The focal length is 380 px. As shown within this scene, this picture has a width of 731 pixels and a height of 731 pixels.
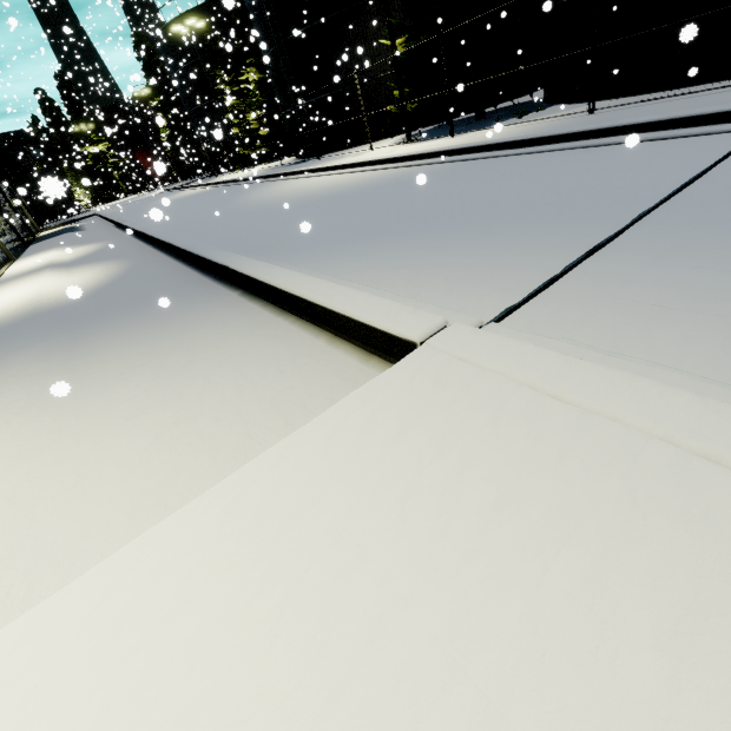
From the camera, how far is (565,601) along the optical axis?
1.24 m

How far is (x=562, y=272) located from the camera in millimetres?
3718

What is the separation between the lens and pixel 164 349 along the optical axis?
515 centimetres

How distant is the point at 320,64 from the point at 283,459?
85.2 feet

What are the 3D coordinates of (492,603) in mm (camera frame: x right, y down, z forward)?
(435, 814, 1293)

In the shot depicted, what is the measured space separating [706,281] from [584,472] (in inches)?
95.8

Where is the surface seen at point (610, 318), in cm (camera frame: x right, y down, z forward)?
(186, -35, 285)

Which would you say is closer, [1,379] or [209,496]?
[209,496]

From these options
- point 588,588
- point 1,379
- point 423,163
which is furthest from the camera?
point 423,163

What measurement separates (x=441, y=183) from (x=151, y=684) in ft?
30.3

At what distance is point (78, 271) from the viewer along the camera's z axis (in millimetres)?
12320

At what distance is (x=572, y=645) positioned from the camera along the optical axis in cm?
115

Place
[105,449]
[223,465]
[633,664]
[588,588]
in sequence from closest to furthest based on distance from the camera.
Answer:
[633,664], [588,588], [223,465], [105,449]

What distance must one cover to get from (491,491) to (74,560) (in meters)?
2.74

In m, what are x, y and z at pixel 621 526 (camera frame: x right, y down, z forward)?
(0.94, 0.59, 1.38)

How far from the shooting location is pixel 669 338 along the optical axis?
250 cm

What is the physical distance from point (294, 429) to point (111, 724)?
192cm

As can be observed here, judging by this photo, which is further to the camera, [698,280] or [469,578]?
[698,280]

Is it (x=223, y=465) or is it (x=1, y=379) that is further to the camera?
(x=1, y=379)

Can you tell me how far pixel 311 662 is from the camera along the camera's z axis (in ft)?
4.23

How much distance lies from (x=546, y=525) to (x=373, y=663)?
79cm

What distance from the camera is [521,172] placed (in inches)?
292

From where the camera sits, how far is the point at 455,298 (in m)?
3.77
